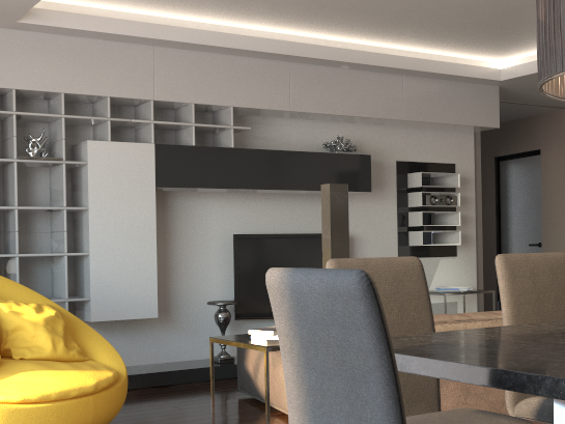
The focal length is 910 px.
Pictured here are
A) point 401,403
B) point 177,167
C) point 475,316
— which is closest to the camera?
point 401,403

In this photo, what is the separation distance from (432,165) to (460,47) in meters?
1.29

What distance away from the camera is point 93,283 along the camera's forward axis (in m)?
6.65

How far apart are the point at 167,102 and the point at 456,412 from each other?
4.72 m

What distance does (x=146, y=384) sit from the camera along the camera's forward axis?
21.9ft

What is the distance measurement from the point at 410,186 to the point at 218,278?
82.0 inches

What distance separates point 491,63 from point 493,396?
16.5 ft

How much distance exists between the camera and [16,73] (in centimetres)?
647

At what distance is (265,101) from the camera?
736 centimetres

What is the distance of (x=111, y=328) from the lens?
7.09 metres

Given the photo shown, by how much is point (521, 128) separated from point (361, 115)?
3752 mm

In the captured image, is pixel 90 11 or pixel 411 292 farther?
pixel 90 11

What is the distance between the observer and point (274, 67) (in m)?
7.41

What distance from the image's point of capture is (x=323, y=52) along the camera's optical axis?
24.2 ft

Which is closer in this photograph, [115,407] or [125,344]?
[115,407]

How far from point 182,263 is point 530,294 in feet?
14.9

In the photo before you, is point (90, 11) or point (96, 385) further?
point (90, 11)

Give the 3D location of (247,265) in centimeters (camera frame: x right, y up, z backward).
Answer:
(-28, -44, -750)

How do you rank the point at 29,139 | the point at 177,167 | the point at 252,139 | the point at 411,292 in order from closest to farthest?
the point at 411,292 → the point at 29,139 → the point at 177,167 → the point at 252,139

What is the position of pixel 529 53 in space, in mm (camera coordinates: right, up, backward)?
(2198, 1420, -7988)

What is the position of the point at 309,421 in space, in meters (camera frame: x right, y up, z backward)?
(0.05, -0.41, -1.78)

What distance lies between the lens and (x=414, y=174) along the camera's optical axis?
8382 mm

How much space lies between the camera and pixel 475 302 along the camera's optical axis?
8817 mm
